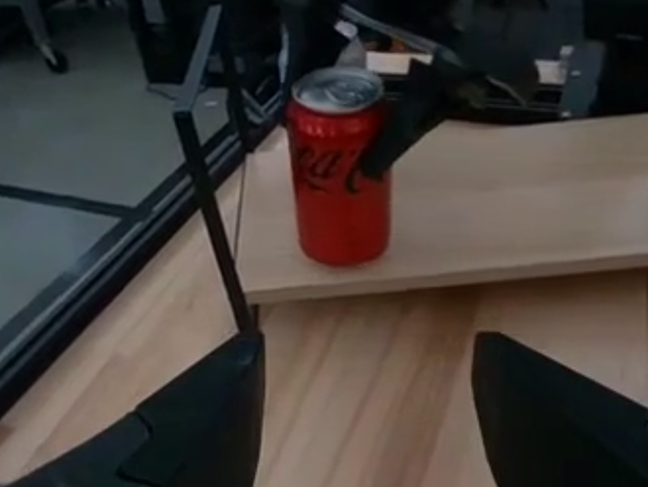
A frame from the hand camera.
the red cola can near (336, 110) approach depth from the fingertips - 10.9 in
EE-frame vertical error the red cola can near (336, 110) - up 0.3 in
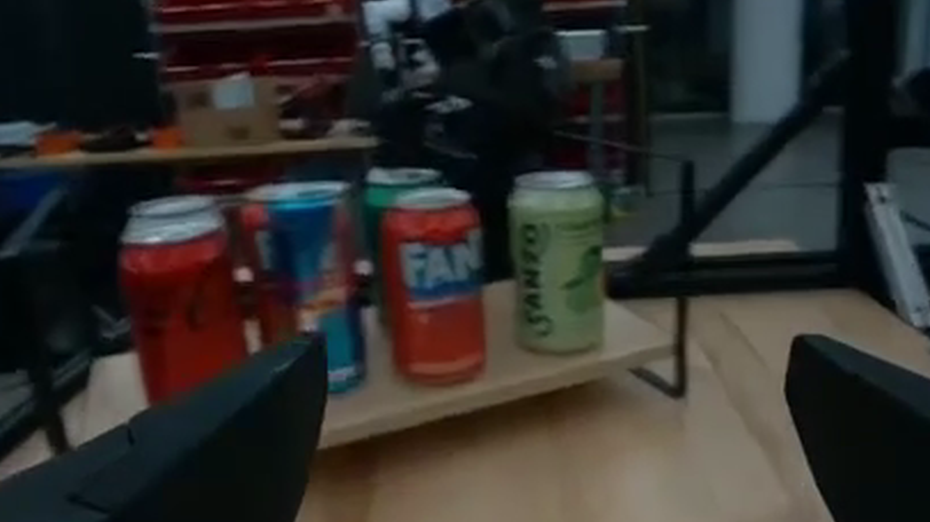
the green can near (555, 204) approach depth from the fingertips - 15.4 in
